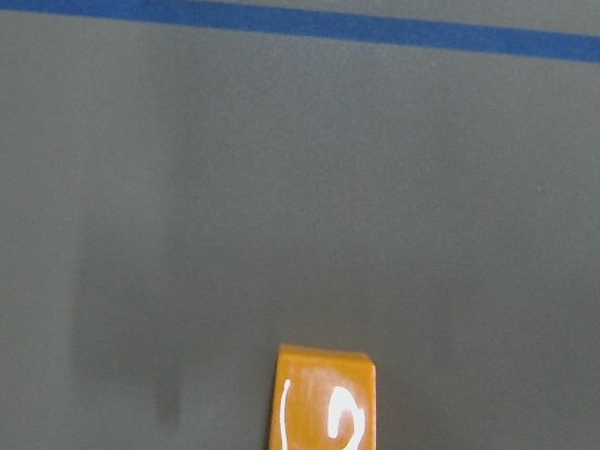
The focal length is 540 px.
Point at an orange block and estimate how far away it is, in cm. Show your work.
Pixel: (324, 412)
Edges: (272, 419), (375, 419)
Size in the image = 375 − 272 = 103 px
Actual size ≈ 3.1 cm
Distance = focal length × actual size / size in the image = 540 × 3.1 / 103 = 16.3 cm
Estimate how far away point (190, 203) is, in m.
0.192
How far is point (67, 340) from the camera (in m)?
0.189
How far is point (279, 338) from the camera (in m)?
0.188
